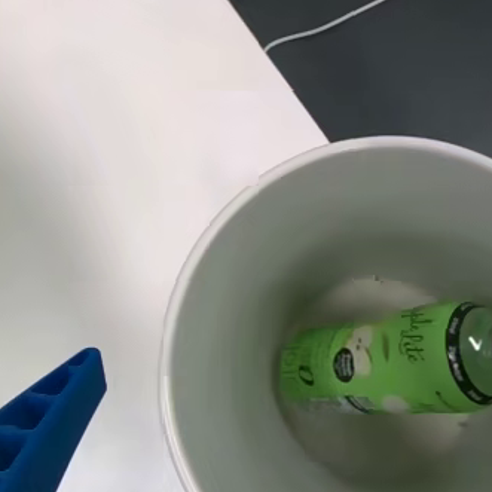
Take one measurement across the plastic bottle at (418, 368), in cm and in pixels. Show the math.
Physical size ~ 5.9 cm
Edge pixels: (418, 306), (418, 413)
Apparent size = 413 - 306 = 107 px
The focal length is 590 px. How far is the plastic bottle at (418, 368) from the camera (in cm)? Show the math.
Distance = focal length * physical size / apparent size = 590 * 5.9 / 107 = 32.5 cm
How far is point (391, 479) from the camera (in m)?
0.417
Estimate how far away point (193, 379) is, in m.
0.287
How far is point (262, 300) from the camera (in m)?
0.383
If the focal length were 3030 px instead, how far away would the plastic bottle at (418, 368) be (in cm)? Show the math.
Distance = focal length * physical size / apparent size = 3030 * 5.9 / 107 = 167.1 cm
